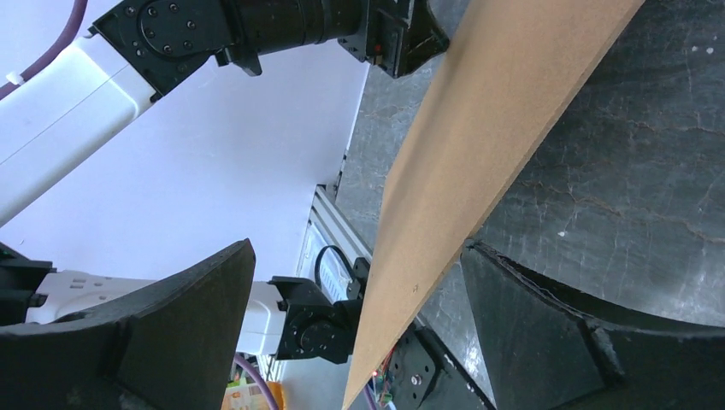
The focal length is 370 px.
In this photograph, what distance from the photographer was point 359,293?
497mm

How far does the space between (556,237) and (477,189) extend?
6.48 inches

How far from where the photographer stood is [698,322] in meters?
0.20

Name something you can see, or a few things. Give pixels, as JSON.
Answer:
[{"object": "board", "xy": [479, 145]}]

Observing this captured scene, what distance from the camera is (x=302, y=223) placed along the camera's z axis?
0.72 meters

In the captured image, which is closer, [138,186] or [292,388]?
[138,186]

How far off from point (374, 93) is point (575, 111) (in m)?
0.30

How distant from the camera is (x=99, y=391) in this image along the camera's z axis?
6.3 centimetres

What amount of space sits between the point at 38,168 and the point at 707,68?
408 mm

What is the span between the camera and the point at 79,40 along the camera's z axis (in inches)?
9.37

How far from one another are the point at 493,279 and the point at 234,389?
0.79m

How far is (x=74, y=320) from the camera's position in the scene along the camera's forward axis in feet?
0.23

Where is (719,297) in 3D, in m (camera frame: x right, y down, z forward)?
(0.187, 0.048, 0.191)

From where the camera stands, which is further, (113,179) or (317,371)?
(317,371)

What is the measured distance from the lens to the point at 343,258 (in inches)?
21.30

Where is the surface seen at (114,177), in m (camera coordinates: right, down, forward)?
(-0.365, -0.043, 0.544)

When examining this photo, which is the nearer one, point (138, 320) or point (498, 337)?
point (138, 320)

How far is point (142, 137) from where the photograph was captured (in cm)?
53.6
